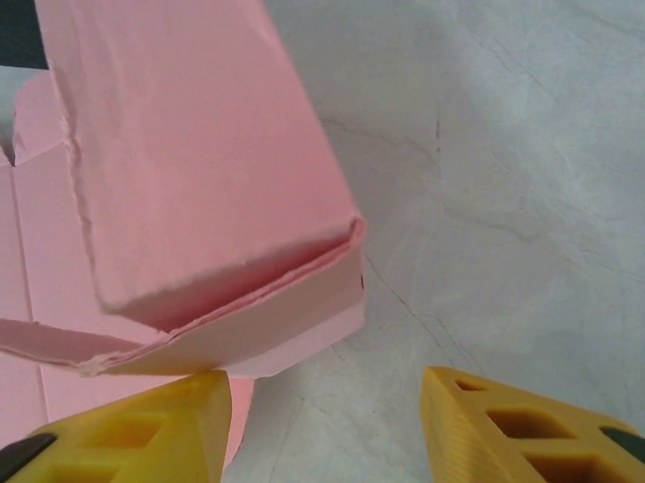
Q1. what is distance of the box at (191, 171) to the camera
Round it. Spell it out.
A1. Seven centimetres

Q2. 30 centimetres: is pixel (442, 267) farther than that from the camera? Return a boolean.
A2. False

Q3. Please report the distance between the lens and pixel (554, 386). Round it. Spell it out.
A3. Sixteen centimetres

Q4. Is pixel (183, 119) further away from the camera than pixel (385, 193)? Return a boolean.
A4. False

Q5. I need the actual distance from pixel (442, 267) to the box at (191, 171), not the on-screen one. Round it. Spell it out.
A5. Fourteen centimetres

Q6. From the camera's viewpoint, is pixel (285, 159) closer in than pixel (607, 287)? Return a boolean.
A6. True

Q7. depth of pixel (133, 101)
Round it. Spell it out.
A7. Seven centimetres

